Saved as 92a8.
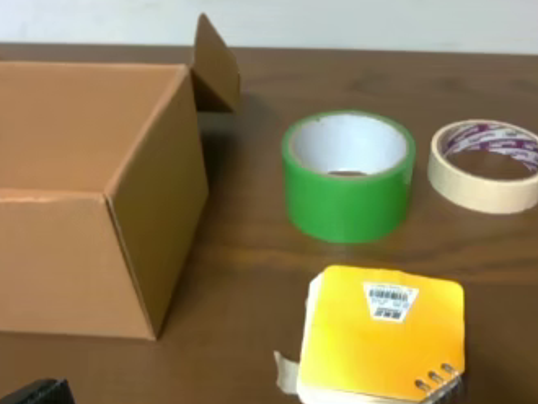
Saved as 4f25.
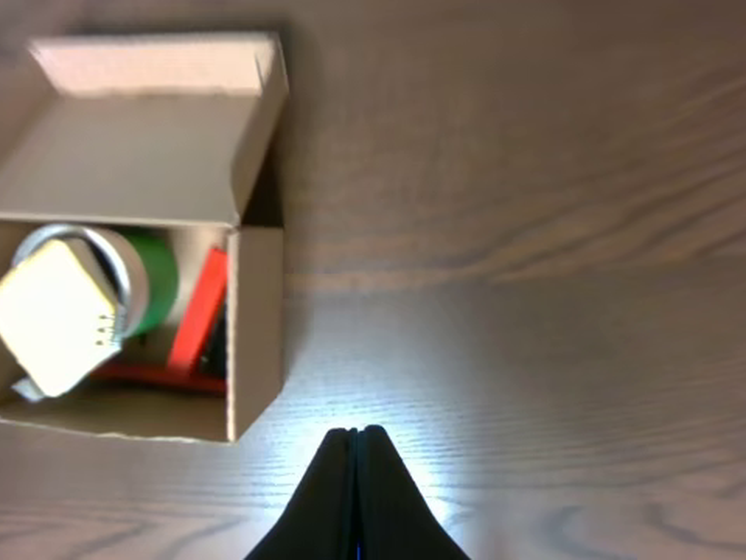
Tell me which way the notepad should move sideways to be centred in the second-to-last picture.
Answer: left
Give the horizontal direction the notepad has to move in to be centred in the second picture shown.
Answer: right
